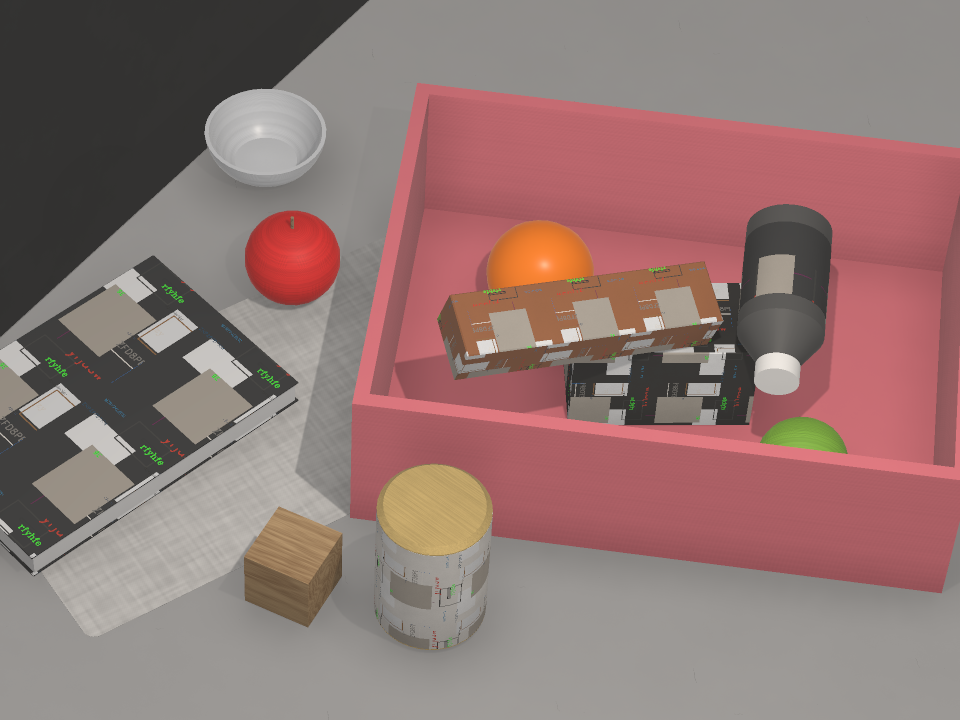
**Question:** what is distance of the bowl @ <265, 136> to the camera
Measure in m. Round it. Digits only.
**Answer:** 2.4

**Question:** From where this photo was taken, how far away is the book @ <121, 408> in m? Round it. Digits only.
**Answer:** 2.2

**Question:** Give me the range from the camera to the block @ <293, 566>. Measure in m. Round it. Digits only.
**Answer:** 2.1

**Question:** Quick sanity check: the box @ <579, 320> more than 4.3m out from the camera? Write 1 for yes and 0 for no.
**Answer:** 0

